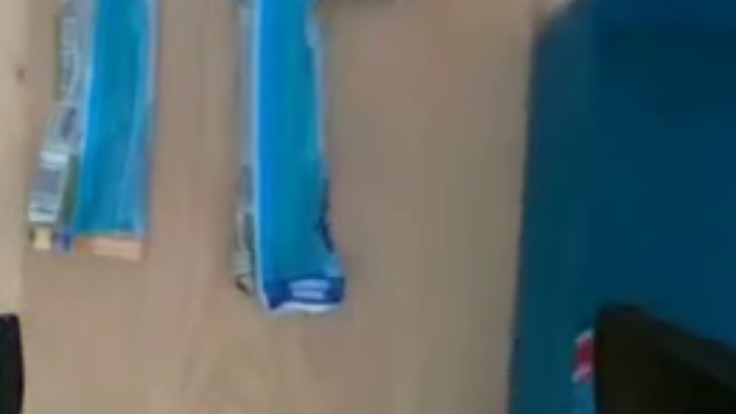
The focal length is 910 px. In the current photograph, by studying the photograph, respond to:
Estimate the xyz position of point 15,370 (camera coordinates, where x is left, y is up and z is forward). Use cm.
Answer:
(4.0, -1.9, 9.9)

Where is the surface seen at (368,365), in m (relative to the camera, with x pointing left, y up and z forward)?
(0.002, -0.060, 0.352)

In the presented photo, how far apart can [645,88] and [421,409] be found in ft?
0.481

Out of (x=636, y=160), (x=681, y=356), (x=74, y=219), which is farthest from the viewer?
(x=636, y=160)

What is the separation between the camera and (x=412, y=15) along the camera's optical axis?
33.9cm

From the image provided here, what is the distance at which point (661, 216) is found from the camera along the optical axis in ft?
1.185

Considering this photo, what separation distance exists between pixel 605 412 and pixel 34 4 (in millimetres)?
270

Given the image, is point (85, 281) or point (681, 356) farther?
point (85, 281)

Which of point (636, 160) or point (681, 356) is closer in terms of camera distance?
point (681, 356)

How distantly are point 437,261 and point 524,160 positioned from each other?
50 mm

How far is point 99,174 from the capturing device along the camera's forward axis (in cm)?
31.3

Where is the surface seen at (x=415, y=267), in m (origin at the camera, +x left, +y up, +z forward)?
(-0.016, -0.023, 0.350)

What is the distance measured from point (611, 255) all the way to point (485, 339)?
56 millimetres

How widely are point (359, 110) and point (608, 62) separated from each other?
0.306 ft

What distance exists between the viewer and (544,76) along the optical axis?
33.8 centimetres

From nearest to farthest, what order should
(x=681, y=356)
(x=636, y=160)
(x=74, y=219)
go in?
1. (x=681, y=356)
2. (x=74, y=219)
3. (x=636, y=160)

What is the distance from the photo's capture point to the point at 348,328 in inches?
13.72

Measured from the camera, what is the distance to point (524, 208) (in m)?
0.353

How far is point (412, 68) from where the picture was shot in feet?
1.119

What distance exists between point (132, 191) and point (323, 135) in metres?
0.072

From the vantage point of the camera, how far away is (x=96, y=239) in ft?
1.067

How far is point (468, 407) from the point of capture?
0.360 m
